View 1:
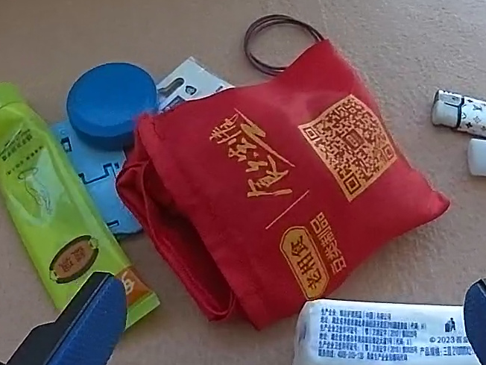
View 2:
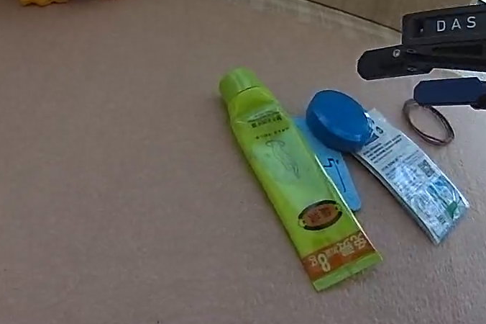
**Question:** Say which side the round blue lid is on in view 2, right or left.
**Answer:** right

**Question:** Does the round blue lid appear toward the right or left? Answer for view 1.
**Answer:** left

